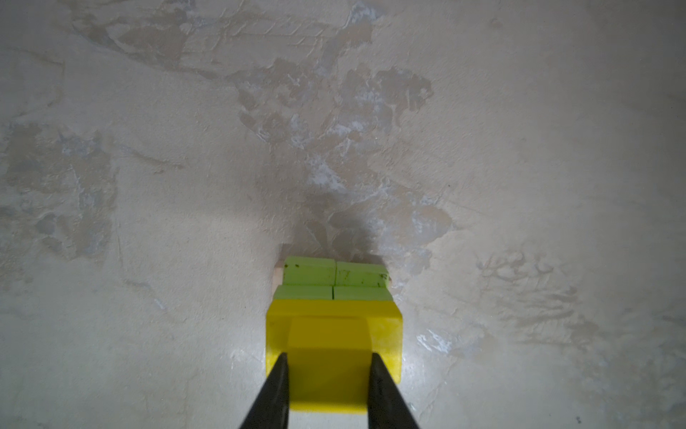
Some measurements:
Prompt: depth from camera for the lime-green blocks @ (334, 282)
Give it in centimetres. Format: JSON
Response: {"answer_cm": 13.4}

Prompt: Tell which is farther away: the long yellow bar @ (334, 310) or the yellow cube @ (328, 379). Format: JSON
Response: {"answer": "long yellow bar"}

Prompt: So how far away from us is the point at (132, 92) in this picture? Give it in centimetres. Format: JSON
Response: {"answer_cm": 15.7}

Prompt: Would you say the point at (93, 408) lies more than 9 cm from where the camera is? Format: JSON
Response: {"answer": true}

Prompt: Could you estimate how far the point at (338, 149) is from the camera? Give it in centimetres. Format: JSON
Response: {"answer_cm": 16.0}

